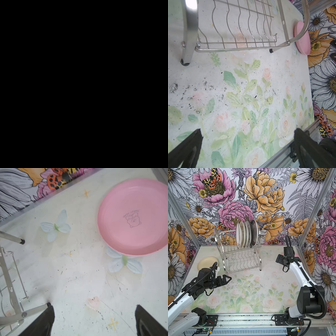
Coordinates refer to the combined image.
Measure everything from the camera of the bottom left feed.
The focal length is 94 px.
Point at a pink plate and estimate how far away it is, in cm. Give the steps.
Position in the image: (139, 217)
Edges: (139, 178), (139, 255)
Apparent size = 255 - 178 = 77 px
Physical size ≈ 19.6 cm
Depth = focal length * physical size / apparent size = 94 * 19.6 / 77 = 23.9 cm
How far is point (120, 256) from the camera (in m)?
0.255
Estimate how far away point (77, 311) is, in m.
0.254
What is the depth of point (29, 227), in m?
0.342
